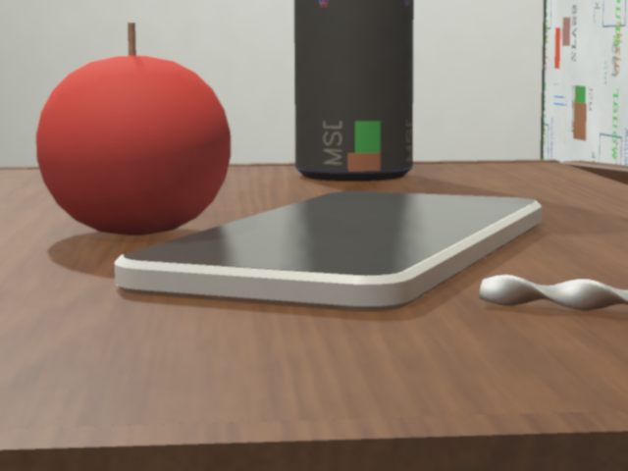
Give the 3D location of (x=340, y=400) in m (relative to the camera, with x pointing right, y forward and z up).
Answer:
(0.004, 0.214, -0.028)

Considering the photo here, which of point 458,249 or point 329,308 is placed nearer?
point 329,308

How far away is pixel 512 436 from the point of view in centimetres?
19.3

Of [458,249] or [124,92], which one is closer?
[458,249]

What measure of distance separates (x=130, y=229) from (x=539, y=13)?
3010mm

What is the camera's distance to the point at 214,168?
387 millimetres

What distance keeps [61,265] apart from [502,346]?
0.472 feet

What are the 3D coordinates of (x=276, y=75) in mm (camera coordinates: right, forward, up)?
(-108, 3642, 459)

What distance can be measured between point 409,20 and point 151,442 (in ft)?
1.280

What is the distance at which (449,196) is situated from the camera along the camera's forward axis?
42.8 centimetres

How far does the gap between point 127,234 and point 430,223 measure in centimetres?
9.5

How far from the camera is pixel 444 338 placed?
25.9cm

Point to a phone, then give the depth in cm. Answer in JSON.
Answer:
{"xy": [333, 250], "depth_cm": 31.8}

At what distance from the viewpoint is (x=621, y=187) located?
524 millimetres

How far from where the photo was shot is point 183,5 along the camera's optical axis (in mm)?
3748

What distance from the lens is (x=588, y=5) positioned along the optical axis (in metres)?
0.908

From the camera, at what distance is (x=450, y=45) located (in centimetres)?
339.3
